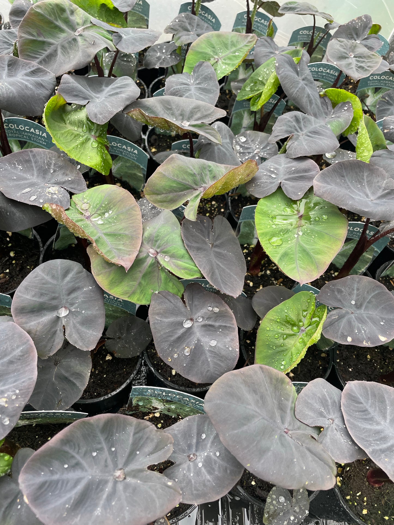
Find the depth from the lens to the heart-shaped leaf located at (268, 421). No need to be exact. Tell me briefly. Estimated at 0.48 m.
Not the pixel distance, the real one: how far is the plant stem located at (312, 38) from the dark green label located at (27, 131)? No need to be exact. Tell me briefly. Looks like 0.51 m.
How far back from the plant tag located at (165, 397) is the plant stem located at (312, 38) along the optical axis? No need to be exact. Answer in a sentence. That's about 0.33 m.
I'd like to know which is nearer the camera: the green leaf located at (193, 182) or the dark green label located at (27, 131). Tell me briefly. The green leaf, by the look of it.
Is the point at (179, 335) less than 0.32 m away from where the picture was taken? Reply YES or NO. NO.
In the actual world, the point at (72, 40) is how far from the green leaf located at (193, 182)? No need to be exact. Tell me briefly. approx 0.26 m
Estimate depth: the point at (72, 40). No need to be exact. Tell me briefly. 0.67 m from the camera.
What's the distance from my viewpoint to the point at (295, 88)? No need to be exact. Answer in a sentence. I'd estimate 0.67 m.
